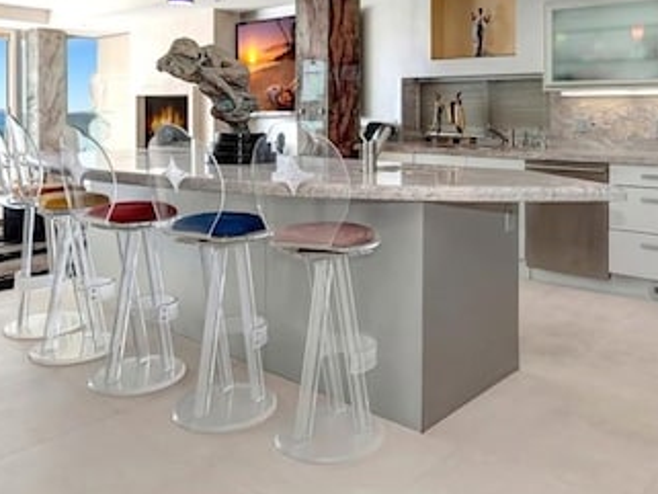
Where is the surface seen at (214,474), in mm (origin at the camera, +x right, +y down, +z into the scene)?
(-353, 722, 2214)

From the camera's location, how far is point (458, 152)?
4857 mm

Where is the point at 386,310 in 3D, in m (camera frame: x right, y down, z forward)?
(0.23, 0.24, 2.47)

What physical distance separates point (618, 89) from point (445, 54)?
178 cm

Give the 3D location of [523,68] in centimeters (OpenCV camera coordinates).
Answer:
(153, -140, 475)

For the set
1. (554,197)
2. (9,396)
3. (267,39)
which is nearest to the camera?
(554,197)

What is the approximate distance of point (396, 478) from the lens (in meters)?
2.13

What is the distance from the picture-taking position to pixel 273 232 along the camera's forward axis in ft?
7.79

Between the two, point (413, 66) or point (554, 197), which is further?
point (413, 66)

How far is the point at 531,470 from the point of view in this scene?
2.12 meters

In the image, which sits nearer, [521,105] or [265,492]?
[265,492]

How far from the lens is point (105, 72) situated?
974cm

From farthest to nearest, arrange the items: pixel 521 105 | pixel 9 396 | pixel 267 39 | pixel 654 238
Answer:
pixel 267 39 → pixel 521 105 → pixel 654 238 → pixel 9 396

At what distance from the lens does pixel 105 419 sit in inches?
105

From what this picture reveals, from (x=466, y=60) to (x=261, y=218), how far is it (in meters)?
3.34

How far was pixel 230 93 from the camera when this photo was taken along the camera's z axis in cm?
320

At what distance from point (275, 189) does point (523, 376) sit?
1.49 m

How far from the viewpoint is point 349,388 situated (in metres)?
2.55

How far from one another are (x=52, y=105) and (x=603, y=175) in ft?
26.4

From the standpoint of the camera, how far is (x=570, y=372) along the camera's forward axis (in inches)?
115

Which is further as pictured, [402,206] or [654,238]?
[654,238]

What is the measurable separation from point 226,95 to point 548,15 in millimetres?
2598

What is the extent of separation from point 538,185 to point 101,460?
5.67ft
